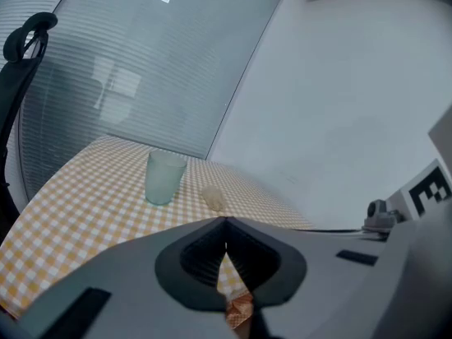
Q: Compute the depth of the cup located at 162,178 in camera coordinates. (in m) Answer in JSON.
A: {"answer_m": 0.211}
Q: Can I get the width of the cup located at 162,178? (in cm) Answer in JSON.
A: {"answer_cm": 6.5}
